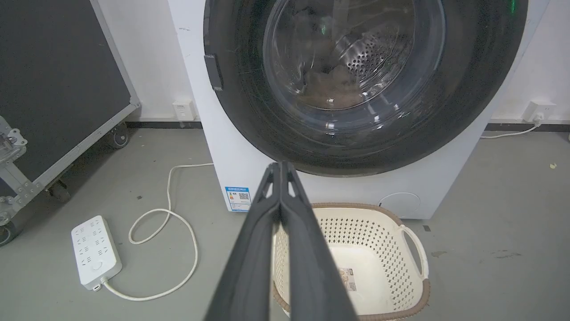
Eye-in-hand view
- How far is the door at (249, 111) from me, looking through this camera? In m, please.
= 0.431
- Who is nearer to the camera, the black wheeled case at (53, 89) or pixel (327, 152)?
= pixel (327, 152)
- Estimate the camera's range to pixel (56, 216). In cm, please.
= 75.2
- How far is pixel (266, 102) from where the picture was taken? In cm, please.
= 43.5
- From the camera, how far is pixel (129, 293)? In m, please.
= 0.539
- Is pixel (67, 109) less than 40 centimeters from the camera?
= no
